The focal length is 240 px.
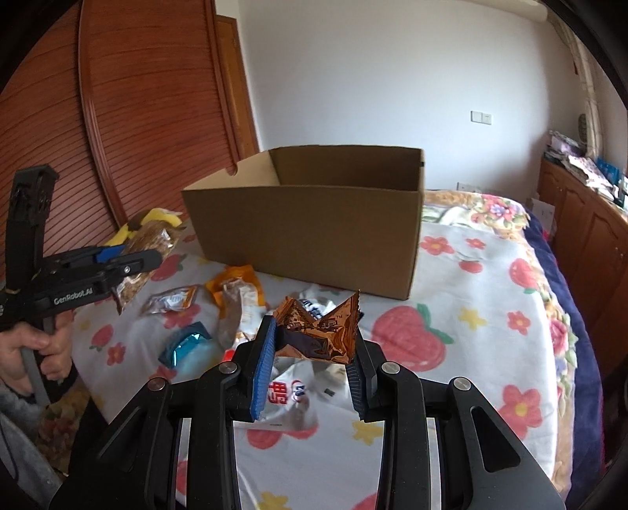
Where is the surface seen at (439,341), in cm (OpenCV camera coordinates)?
(12.5, 7.7, 19.7)

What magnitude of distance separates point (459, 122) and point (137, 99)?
1967 mm

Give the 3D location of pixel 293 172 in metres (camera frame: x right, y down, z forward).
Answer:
(-0.030, -0.179, 0.469)

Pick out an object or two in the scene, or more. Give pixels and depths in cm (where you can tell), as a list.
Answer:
- orange packet (236,281): 28.4 cm
- crumpled copper foil snack (318,334): 9.7 cm
- grain packet (152,237): 20.1 cm
- box (306,243): 25.8 cm
- clear sachet (173,302)

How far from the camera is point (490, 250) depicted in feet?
0.96

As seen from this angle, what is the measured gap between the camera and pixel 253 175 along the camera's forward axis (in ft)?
1.41

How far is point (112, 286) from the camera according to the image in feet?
0.45

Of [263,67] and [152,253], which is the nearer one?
[152,253]

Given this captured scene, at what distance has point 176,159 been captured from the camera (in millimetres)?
841

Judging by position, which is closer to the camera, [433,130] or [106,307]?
[106,307]

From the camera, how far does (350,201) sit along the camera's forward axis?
0.678 feet

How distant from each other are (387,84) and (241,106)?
1262 mm

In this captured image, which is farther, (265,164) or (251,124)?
(251,124)

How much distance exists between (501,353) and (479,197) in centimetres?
109.3

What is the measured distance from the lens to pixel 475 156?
1419mm

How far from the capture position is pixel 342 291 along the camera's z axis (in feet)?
0.91

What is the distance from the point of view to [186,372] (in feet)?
0.66

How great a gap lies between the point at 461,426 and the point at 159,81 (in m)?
1.16
